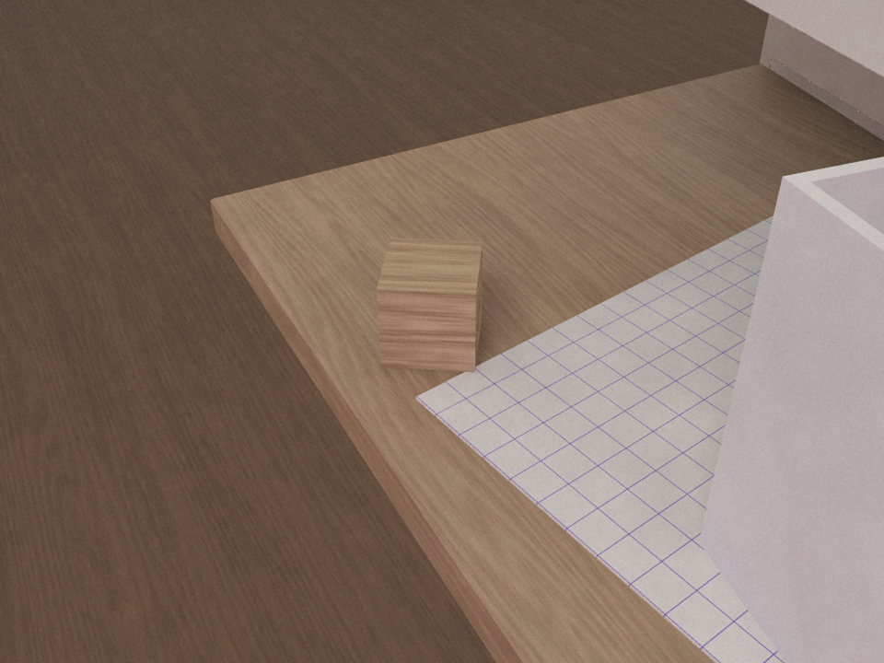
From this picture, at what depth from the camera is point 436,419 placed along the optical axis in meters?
0.456

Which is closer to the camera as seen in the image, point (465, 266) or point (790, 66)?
point (465, 266)

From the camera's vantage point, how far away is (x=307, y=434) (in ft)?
4.654

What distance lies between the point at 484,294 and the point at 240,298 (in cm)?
122.7

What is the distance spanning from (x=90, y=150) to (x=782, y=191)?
2143 millimetres

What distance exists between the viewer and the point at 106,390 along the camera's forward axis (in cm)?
150.4

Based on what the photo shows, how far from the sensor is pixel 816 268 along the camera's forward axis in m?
0.284

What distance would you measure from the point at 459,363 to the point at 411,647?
29.07 inches

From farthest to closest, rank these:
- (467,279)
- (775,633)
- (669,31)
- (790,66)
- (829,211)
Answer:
(669,31) > (790,66) > (467,279) > (775,633) > (829,211)

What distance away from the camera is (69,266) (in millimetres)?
1796

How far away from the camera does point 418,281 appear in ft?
1.519

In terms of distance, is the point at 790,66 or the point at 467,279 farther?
the point at 790,66

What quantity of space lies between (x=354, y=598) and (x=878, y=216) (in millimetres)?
983

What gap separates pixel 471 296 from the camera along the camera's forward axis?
1.489 ft

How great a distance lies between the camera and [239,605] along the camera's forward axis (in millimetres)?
1174

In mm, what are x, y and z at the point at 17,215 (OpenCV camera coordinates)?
(-880, -239, 1952)

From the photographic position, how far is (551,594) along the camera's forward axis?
0.374 metres

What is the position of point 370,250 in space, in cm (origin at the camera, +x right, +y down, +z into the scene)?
(-4.4, -5.0, 57.9)

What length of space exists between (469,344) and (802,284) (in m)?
0.206

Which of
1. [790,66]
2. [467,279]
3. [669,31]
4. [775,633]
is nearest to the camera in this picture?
[775,633]

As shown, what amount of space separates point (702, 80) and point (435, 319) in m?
0.436

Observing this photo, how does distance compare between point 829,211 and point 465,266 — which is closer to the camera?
point 829,211

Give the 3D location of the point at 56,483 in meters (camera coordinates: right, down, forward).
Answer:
(-0.549, 0.217, 1.343)
